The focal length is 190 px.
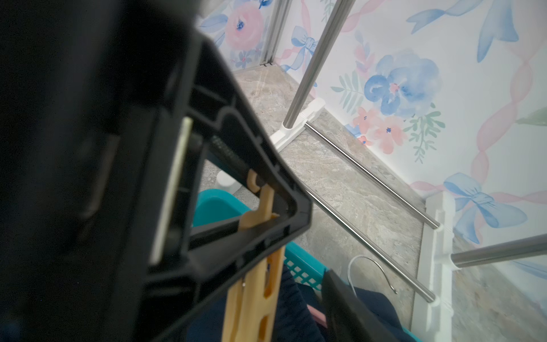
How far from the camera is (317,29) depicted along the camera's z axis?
0.550 meters

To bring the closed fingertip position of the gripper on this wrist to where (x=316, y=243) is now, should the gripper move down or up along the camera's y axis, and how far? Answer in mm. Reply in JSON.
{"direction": "down", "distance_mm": 73}

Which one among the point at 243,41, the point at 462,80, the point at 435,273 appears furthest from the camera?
the point at 243,41

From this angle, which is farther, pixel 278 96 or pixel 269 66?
pixel 269 66

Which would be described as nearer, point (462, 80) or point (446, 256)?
point (446, 256)

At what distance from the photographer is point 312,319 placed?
142 millimetres

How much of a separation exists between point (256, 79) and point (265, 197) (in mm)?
548

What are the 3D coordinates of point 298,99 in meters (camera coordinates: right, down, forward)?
(0.068, -0.126, 0.357)

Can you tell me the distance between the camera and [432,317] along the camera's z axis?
0.998 feet

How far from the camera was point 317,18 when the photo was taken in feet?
1.771

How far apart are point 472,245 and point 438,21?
493 millimetres

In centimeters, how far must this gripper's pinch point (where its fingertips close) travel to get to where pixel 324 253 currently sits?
28.9

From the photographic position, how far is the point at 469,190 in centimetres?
45.4

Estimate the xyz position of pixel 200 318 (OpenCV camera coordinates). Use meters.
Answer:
(-0.050, 0.111, 0.155)

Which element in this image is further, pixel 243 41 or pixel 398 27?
pixel 243 41

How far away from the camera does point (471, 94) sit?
390 mm

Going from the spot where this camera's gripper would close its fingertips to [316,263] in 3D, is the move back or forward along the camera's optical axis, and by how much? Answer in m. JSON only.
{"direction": "forward", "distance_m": 0.130}

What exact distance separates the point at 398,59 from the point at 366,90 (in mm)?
92

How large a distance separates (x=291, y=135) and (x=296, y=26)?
37.4 centimetres

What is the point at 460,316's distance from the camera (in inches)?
14.26

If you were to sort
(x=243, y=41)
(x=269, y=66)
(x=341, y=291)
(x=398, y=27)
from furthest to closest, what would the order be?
(x=269, y=66) > (x=243, y=41) > (x=398, y=27) > (x=341, y=291)

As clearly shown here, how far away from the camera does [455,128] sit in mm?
428

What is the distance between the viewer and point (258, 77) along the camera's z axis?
22.78 inches

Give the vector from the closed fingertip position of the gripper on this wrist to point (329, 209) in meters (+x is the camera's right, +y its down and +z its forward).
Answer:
(0.138, 0.023, 0.299)

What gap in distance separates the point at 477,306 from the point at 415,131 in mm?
361

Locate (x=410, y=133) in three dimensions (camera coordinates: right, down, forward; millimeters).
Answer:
(382, -89, 490)

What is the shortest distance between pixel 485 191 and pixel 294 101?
483mm
